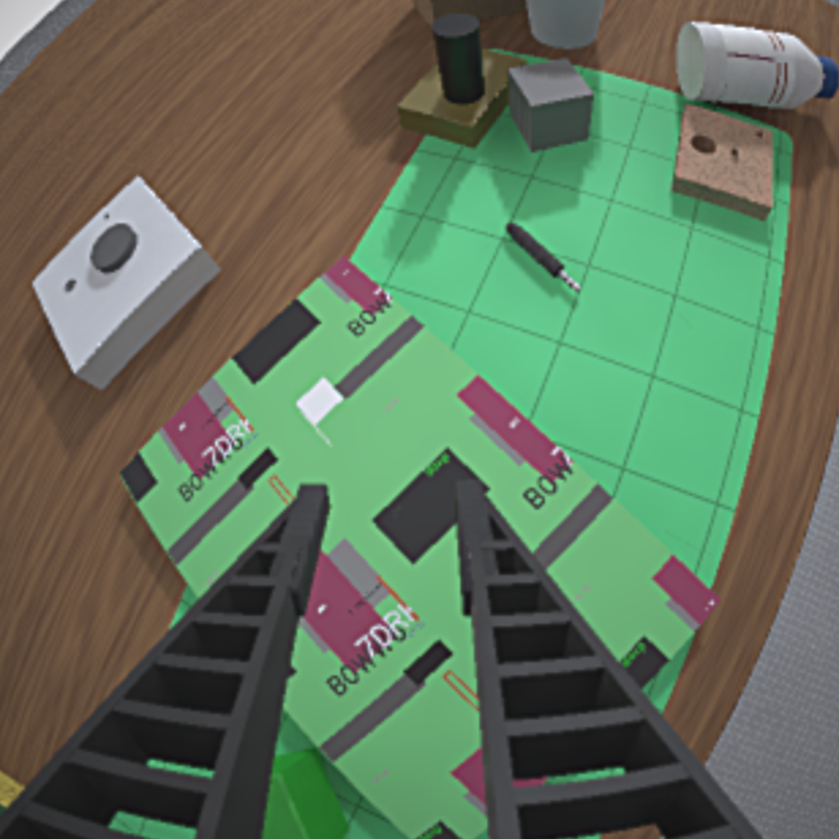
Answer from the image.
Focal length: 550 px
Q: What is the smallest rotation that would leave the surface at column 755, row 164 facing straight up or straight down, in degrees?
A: 0
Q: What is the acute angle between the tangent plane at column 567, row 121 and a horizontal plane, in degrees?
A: 90
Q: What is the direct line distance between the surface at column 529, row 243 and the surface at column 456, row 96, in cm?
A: 10.5
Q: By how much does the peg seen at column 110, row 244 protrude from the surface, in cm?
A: 0.7
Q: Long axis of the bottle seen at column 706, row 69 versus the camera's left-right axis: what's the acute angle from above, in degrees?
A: 0
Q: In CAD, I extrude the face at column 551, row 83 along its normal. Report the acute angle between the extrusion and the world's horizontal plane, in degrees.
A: 90
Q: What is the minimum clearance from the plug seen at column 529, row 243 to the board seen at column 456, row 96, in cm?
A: 6.3
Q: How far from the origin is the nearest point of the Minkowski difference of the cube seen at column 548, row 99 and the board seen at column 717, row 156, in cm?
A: 5.3
